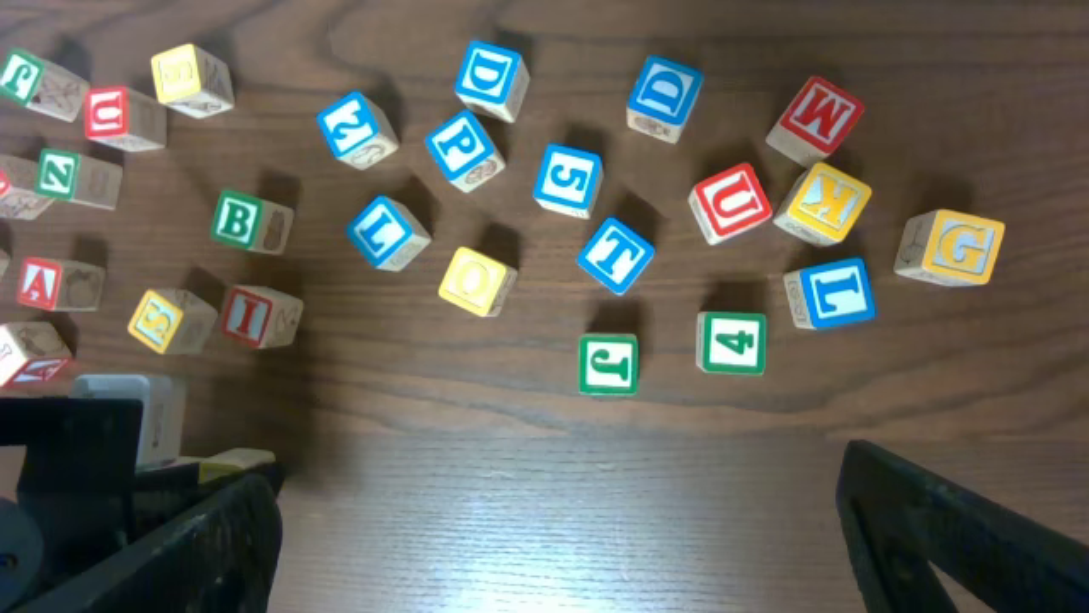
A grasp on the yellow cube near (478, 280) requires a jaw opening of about 34 mm.
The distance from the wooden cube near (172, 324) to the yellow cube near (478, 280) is 191 mm.
